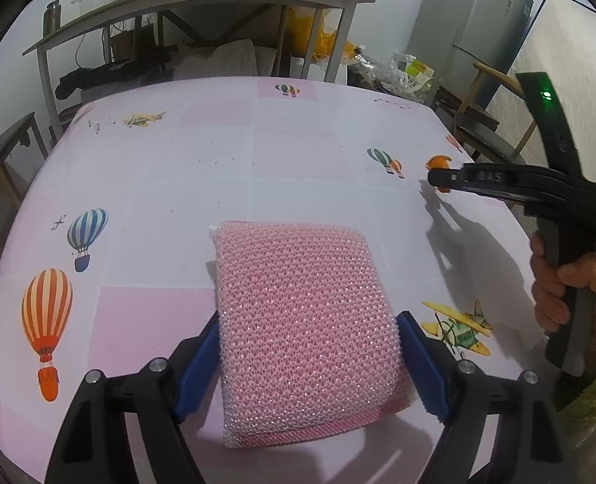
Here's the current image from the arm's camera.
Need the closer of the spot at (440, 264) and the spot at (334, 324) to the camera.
the spot at (334, 324)

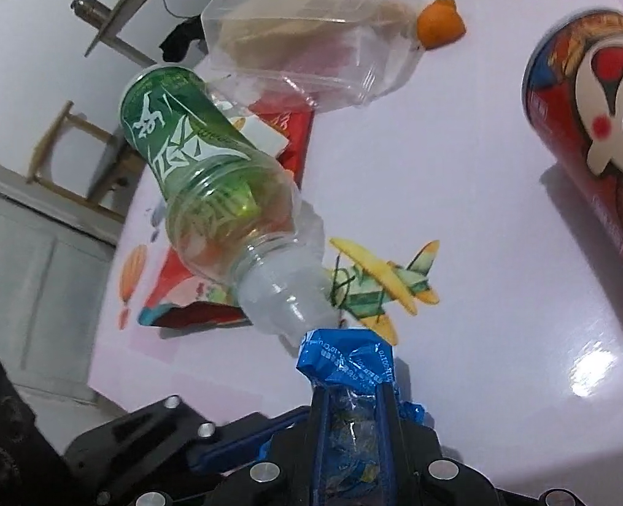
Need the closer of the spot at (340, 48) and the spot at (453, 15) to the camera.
the spot at (453, 15)

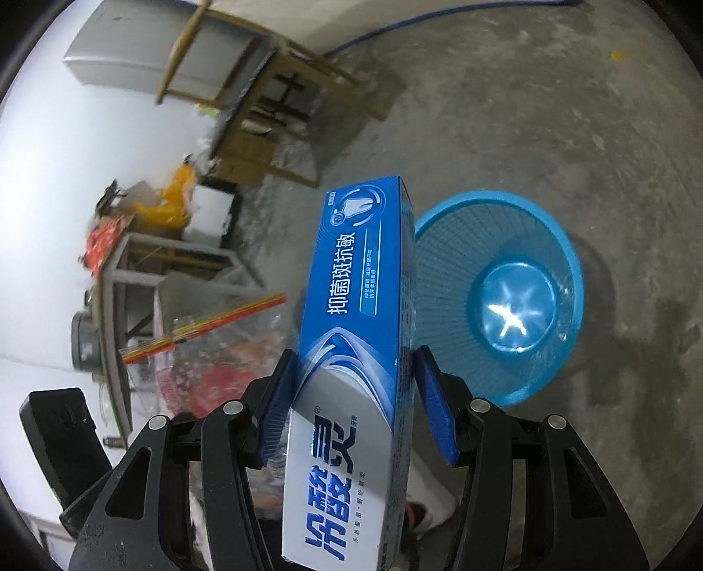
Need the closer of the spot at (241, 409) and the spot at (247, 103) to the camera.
the spot at (241, 409)

